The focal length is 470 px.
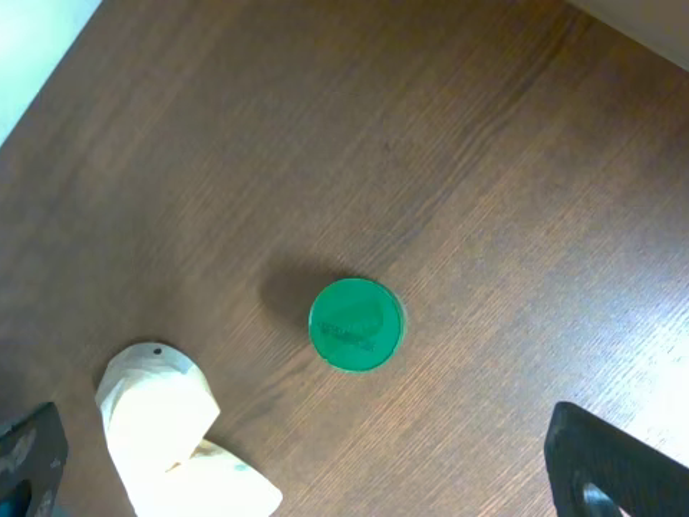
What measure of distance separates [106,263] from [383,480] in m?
0.339

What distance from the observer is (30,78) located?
1.565 feet

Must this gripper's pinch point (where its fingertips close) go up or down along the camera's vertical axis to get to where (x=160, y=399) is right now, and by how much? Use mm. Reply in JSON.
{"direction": "down", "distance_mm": 85}

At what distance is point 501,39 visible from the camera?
41.1cm

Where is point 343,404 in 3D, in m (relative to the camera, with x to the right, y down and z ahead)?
(-0.001, 0.128, 0.410)

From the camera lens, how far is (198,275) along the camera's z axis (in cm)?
44.3

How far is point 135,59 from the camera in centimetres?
47.7

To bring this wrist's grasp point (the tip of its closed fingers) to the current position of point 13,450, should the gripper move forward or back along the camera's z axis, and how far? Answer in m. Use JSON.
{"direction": "back", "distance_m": 0.020}

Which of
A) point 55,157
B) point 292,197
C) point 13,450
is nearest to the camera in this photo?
point 13,450

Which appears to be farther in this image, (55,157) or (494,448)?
(55,157)

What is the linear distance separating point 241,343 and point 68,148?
0.291 m

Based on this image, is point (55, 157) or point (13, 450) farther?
point (55, 157)

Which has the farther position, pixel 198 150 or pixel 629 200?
pixel 198 150

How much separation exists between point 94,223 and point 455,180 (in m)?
0.364

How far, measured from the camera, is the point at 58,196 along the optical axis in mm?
480

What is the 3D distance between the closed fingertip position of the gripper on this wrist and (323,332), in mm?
238

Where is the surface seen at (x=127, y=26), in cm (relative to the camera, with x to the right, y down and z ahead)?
(-23.5, -25.1, 48.2)

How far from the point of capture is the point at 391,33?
0.429 m

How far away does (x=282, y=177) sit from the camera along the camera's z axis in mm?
437

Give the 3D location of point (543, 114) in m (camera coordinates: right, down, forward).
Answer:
(0.165, -0.121, 0.400)

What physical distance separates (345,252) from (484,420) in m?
0.181

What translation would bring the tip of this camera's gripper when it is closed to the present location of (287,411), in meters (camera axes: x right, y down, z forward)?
(-0.044, 0.103, 0.323)

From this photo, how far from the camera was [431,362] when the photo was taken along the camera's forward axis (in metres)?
0.400

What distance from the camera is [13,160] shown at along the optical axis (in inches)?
19.48

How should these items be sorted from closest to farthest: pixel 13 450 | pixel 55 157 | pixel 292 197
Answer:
pixel 13 450
pixel 292 197
pixel 55 157

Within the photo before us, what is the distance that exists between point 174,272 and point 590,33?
16.73 inches

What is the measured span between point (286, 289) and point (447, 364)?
15.4cm
